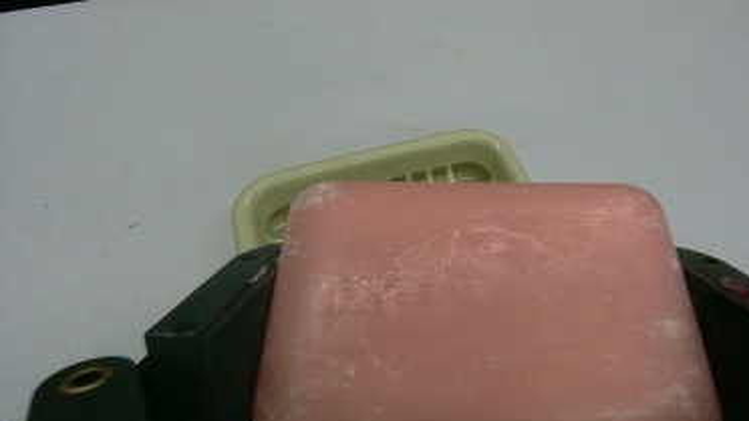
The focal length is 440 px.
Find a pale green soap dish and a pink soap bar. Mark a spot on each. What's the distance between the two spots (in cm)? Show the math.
Pale green soap dish: at (458, 156), depth: about 20.1 cm
Pink soap bar: at (484, 341), depth: about 7.0 cm
Difference across the image: about 5.6 cm
Depth difference = 20.1 - 7.0 = 13.1 cm
Total distance = sqrt(difference across the image^2 + depth difference^2) = sqrt(5.6^2 + 13.1^2) = 14.2 cm
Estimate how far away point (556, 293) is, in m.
0.074
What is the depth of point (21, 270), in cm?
18.8
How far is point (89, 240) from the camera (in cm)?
19.7
